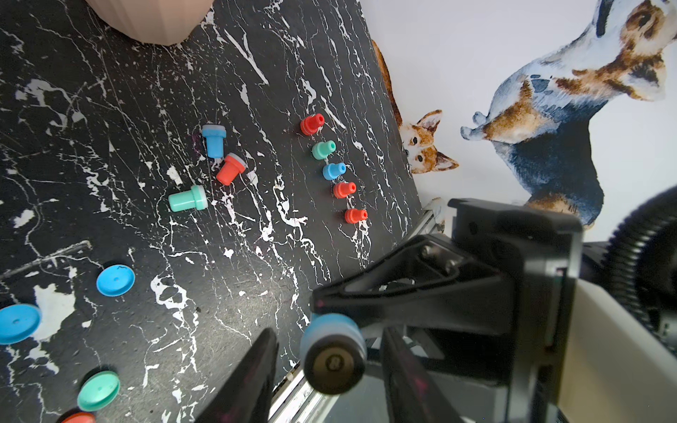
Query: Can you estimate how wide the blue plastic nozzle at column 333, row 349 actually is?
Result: I'd say 2.5 cm.
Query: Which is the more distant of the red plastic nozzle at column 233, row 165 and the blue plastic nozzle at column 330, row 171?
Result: The blue plastic nozzle is further away.
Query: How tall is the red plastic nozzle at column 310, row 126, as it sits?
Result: It's 3.7 cm tall.
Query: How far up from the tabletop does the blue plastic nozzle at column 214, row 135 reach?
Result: I'd say 2.6 cm.
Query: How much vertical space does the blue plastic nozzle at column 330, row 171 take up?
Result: I'd say 3.6 cm.
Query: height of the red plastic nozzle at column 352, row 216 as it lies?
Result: Its top is 3.4 cm up.
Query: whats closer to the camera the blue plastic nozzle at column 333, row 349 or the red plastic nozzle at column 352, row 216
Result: The blue plastic nozzle sits closer.
